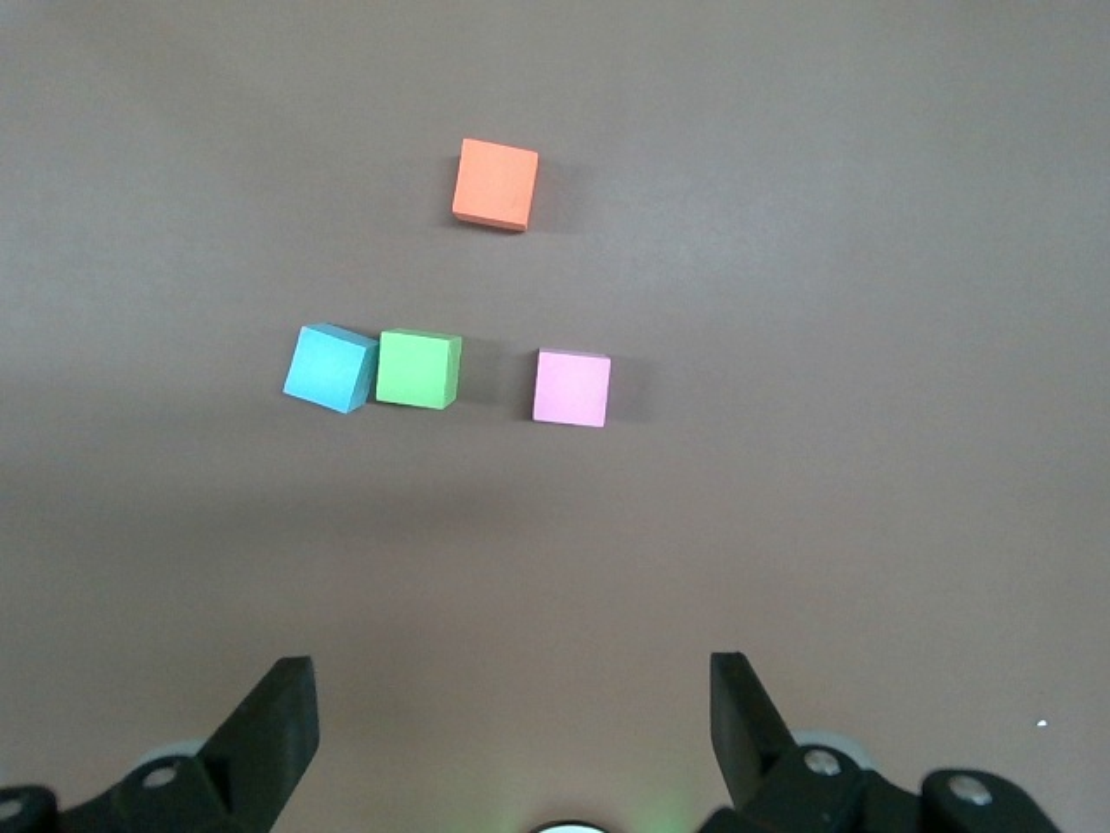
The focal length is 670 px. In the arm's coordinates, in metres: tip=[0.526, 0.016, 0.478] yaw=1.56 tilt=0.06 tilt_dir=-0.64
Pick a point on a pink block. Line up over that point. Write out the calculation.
Pink block: at (573, 380)
Where the gripper would land: (558, 408)
Offset right in the image ~ 0.013 m
Offset up in the image ~ 0.024 m
Image right, in the arm's axes = (cos(yaw), sin(yaw)) = (cos(1.56), sin(1.56)) = (0.011, 1.000)
Image up, in the arm's axes = (-sin(yaw), cos(yaw)) = (-1.000, 0.011)
Move = offset right * image right + offset up * image up = 0.013 * (0.011, 1.000) + 0.024 * (-1.000, 0.011) = (-0.024, 0.013) m
Target = tip + move = (0.526, 0.016) + (-0.024, 0.013) = (0.502, 0.029) m
Distance to move = sqrt((-0.024)**2 + 0.013**2) = 0.027 m
Lined up before the move (within 0.02 m)? 0.027 >= 0.02, so no
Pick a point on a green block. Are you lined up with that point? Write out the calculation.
Green block: at (418, 363)
Where the gripper would land: (558, 408)
Offset right in the image ~ -0.118 m
Offset up in the image ~ 0.041 m
Image right, in the arm's axes = (cos(yaw), sin(yaw)) = (cos(1.56), sin(1.56)) = (0.011, 1.000)
Image up, in the arm's axes = (-sin(yaw), cos(yaw)) = (-1.000, 0.011)
Move = offset right * image right + offset up * image up = -0.118 * (0.011, 1.000) + 0.041 * (-1.000, 0.011) = (-0.042, -0.118) m
Target = tip + move = (0.526, 0.016) + (-0.042, -0.118) = (0.484, -0.102) m
Distance to move = sqrt((-0.042)**2 + (-0.118)**2) = 0.125 m
Lined up (within 0.02 m)? 0.125 >= 0.02, so no
